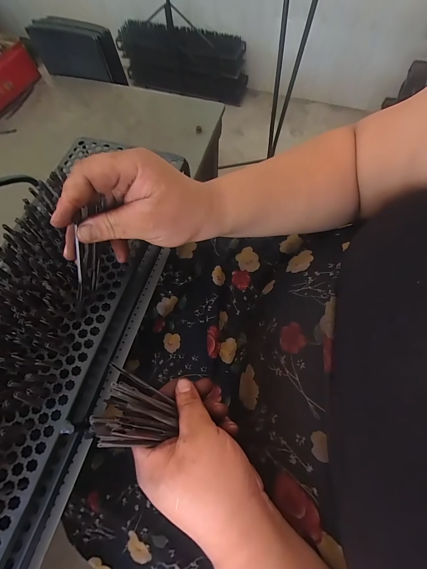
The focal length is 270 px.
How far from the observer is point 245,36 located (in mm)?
1457

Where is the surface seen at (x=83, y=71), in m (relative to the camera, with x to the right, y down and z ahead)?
(-0.254, -0.414, 0.523)

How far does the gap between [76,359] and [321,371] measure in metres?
0.214

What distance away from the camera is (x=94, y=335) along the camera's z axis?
0.797 feet

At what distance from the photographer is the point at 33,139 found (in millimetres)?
477

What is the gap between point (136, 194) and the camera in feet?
0.664

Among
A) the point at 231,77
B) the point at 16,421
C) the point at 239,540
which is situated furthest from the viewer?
the point at 231,77

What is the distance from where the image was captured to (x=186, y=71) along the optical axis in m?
1.216

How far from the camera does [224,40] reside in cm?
110.4

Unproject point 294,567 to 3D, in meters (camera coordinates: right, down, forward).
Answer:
(0.050, 0.176, 0.167)

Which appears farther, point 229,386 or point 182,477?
point 229,386

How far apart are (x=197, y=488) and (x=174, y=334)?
207 mm

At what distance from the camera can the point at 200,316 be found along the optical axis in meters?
0.372

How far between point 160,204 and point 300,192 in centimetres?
14.6

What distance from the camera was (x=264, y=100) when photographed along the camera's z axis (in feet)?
4.375

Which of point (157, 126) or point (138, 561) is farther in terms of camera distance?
point (157, 126)

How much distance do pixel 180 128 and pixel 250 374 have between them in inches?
17.00

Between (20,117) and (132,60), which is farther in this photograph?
(132,60)

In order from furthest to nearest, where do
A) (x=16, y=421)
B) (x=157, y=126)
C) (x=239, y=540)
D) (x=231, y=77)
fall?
1. (x=231, y=77)
2. (x=157, y=126)
3. (x=16, y=421)
4. (x=239, y=540)

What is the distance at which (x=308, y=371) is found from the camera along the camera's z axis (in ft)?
0.780

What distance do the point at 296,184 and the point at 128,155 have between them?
15.7 cm

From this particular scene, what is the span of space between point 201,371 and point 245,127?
127.3 centimetres

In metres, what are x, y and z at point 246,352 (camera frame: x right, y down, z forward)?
(0.038, 0.079, 0.310)
